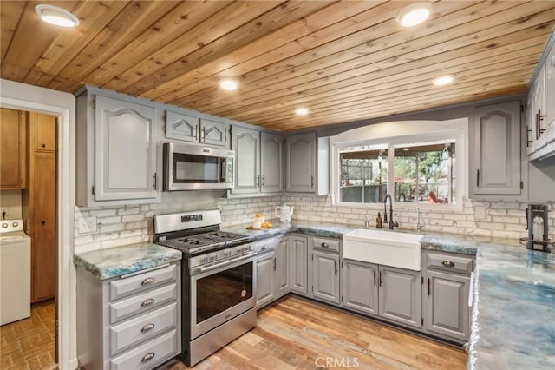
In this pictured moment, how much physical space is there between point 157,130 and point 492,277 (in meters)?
2.75

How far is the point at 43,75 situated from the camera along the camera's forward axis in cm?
191

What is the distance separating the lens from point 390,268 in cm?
279

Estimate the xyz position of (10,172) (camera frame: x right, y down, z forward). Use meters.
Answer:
(-3.00, -0.14, 3.09)

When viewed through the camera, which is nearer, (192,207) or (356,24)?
(356,24)

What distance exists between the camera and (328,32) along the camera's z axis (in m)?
1.38

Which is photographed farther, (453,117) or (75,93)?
(453,117)

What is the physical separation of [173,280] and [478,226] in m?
3.01

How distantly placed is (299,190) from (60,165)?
269 cm

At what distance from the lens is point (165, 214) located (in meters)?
2.84

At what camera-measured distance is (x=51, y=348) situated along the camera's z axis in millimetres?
2510

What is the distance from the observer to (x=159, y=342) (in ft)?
7.05

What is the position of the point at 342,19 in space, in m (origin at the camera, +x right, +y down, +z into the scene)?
(0.30, -0.77, 1.28)

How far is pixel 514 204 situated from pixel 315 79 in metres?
2.32

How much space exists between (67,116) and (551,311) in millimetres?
3252

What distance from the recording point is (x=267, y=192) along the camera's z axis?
3.78 m

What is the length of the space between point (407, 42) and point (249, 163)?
7.71ft

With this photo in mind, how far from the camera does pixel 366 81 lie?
2.05m

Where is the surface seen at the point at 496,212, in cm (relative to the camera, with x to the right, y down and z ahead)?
(219, 27, 275)

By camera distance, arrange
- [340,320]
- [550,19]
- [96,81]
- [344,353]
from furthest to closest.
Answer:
[340,320] > [344,353] > [96,81] > [550,19]

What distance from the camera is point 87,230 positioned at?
2.34 meters

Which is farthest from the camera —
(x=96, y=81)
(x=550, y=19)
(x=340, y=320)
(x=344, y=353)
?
(x=340, y=320)

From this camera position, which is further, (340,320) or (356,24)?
(340,320)
